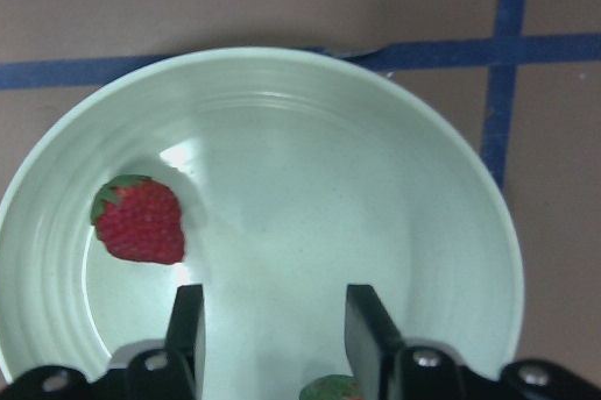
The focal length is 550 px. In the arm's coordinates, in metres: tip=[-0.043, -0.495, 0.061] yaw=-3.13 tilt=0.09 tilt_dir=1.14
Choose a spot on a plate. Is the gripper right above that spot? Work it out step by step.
Plate: at (317, 179)
Going straight down, the gripper lands at: (275, 242)
Error right in the picture ≈ 0.015 m
Error up in the picture ≈ 0.026 m
Picture right, in the arm's axes = (cos(yaw), sin(yaw)) = (cos(-3.13), sin(-3.13)) = (-1.000, -0.012)
Picture up, in the arm's axes = (-sin(yaw), cos(yaw)) = (0.012, -1.000)
Move = error right * picture right + error up * picture up = 0.015 * (-1.000, -0.012) + 0.026 * (0.012, -1.000) = (-0.015, -0.026) m
New position = tip + move = (-0.043, -0.495) + (-0.015, -0.026) = (-0.058, -0.521) m
Length of the move = sqrt((-0.015)^2 + (-0.026)^2) = 0.030 m
Lined up (within 0.02 m)? 0.030 >= 0.02, so no
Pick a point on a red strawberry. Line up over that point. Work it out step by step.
Red strawberry: at (136, 213)
Going straight down, the gripper lands at: (275, 242)
Error right in the picture ≈ -0.050 m
Error up in the picture ≈ 0.018 m
Picture right, in the arm's axes = (cos(yaw), sin(yaw)) = (cos(-3.13), sin(-3.13)) = (-1.000, -0.012)
Picture up, in the arm's axes = (-sin(yaw), cos(yaw)) = (0.012, -1.000)
Move = error right * picture right + error up * picture up = -0.050 * (-1.000, -0.012) + 0.018 * (0.012, -1.000) = (0.050, -0.017) m
New position = tip + move = (-0.043, -0.495) + (0.050, -0.017) = (0.007, -0.512) m
Length of the move = sqrt(0.050^2 + (-0.017)^2) = 0.053 m
Already lined up (within 0.02 m)? 0.053 >= 0.02, so no
